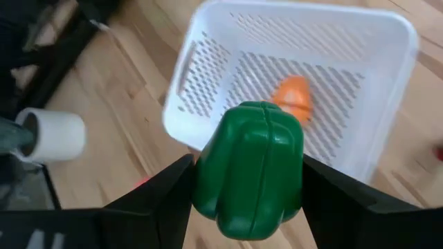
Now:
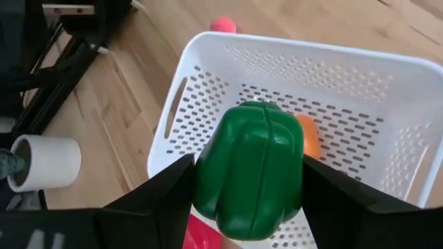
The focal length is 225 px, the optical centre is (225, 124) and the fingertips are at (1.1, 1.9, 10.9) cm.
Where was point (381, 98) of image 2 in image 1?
[361, 56]
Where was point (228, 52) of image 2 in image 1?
[232, 19]
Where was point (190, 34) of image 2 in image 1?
[190, 9]
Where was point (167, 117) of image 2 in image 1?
[179, 78]
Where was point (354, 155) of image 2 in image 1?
[340, 107]
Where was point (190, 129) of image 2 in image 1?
[198, 90]
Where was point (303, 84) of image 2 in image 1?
[295, 47]
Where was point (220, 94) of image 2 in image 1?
[223, 61]
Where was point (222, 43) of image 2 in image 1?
[227, 10]
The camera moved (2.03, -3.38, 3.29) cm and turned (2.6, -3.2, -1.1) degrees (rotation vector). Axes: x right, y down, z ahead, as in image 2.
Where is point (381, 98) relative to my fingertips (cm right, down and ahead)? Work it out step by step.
Same point in image 1: (361, 56)
Lens distortion: small
Corrected for the turn = (361, 56) rotated by (-2.6, 3.2, 1.1) degrees = (378, 68)
Disparity in y = 68 - 98 = -30 px
Pixels from centre = 68 - 124 = -56 px
Depth = (focal length * move down - pixels from centre * move ahead) / disparity = (225 * (-3.38) - (-56) * 3.29) / (-30) = (-760.5 - (-184.24)) / (-30) = -576.26 / (-30) = 19.2 cm
Right of the camera = (x - centre x) * depth / focal length = (381 - 225) * 19.2 / 225 = 13.3 cm
Down from the camera = (y - centre y) * depth / focal length = (98 - 124) * 19.2 / 225 = -2.2 cm
From the fingertips = (right, down, depth) - fingertips = (13.3, -2.2, 19.2) - (1.1, 1.9, 10.9) = (12.2, -4.1, 8.3) cm
Between the fingers? no
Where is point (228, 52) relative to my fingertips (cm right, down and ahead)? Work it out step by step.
Same point in image 1: (232, 19)
Lens distortion: small
Corrected for the turn = (232, 19) rotated by (-2.6, 3.2, 1.1) degrees = (246, 31)
Disparity in y = 31 - 52 = -21 px
Pixels from centre = 31 - 124 = -93 px
Depth = (focal length * move down - pixels from centre * move ahead) / disparity = (225 * (-3.38) - (-93) * 3.29) / (-21) = (-760.5 - (-305.97)) / (-21) = -454.53 / (-21) = 21.6 cm
Right of the camera = (x - centre x) * depth / focal length = (228 - 225) * 21.6 / 225 = 0.3 cm
Down from the camera = (y - centre y) * depth / focal length = (52 - 124) * 21.6 / 225 = -6.9 cm
From the fingertips = (right, down, depth) - fingertips = (0.3, -6.9, 21.6) - (1.1, 1.9, 10.9) = (-0.8, -8.8, 10.7) cm
Between the fingers? no
